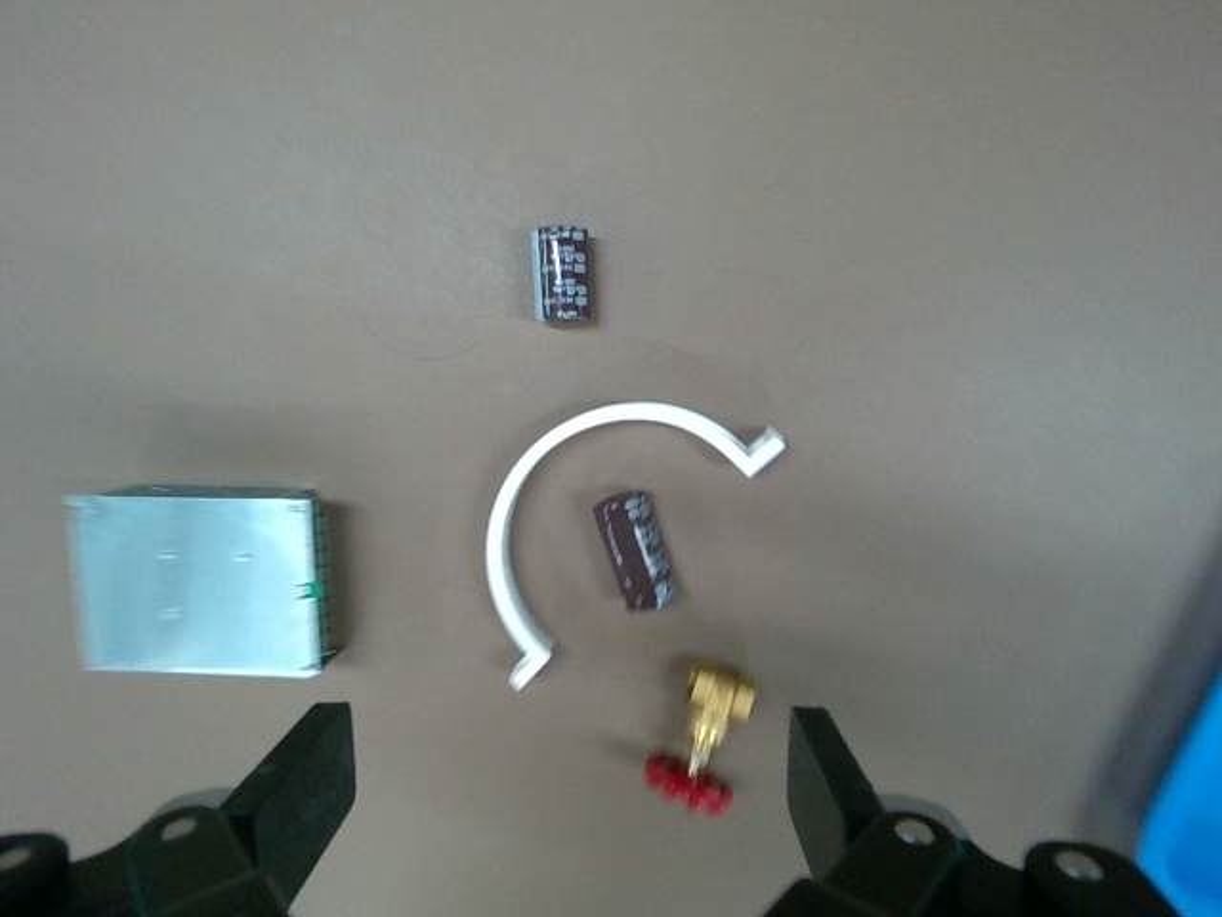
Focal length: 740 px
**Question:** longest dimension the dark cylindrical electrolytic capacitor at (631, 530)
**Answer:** 0.064 m

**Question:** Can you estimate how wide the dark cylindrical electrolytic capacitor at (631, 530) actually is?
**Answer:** 0.029 m

